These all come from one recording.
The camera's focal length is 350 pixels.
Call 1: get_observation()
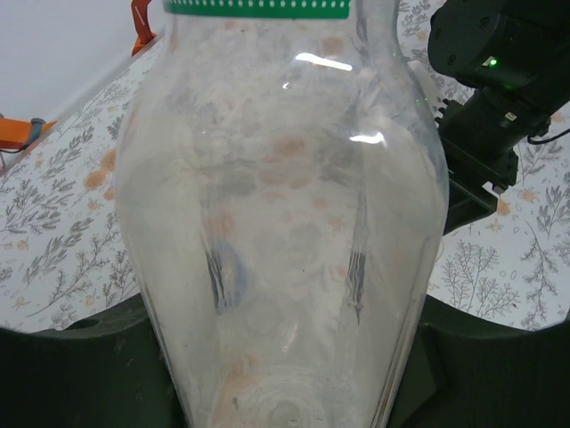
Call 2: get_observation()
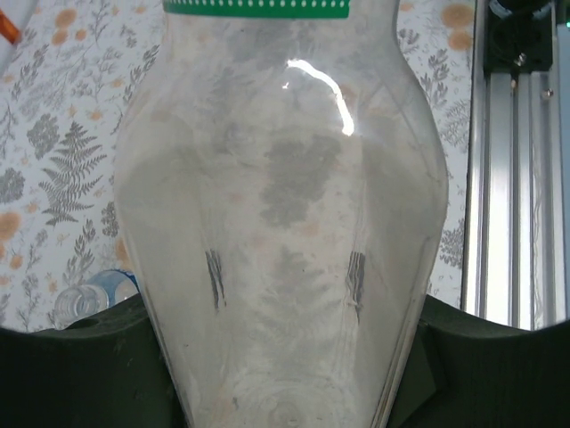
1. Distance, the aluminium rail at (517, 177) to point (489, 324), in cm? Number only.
36.6
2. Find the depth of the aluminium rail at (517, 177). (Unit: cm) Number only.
37.4
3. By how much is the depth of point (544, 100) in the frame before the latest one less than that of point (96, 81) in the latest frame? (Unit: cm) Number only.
27.5
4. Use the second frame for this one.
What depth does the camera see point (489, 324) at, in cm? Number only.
7.9
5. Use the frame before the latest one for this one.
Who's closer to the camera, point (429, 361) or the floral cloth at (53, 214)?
point (429, 361)
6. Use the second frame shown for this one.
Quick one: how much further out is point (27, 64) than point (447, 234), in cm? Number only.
19.2
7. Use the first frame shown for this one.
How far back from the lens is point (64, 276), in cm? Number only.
42.6
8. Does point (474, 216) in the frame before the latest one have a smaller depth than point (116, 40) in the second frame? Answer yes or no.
Yes.
